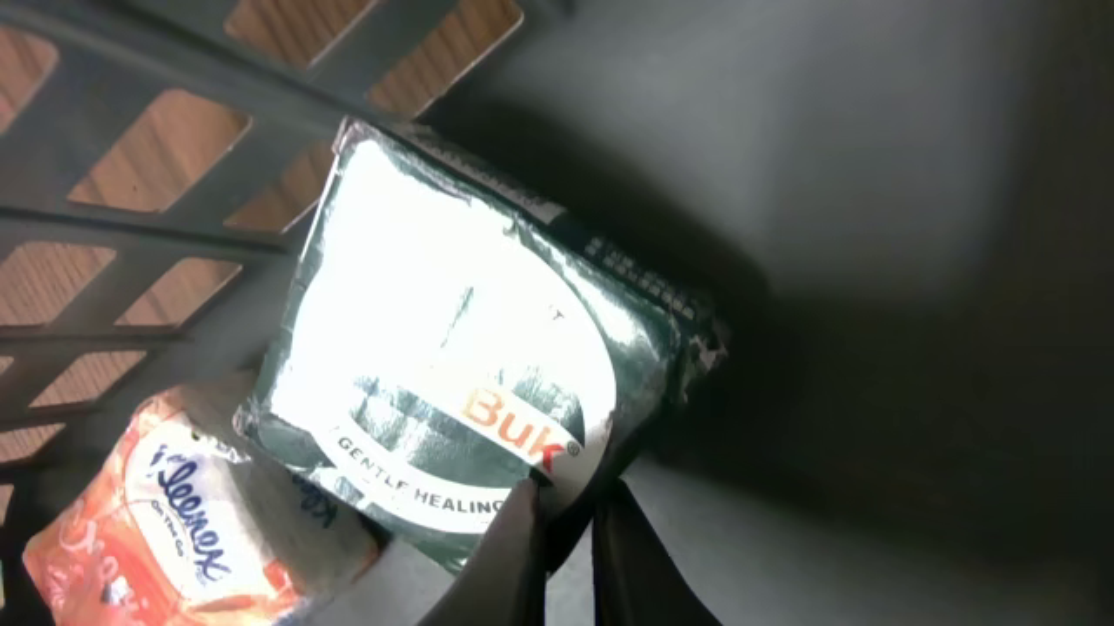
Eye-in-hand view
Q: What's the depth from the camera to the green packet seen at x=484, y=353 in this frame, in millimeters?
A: Somewhere near 85 mm.
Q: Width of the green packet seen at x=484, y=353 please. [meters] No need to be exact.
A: About 0.06 m, judging by the image.
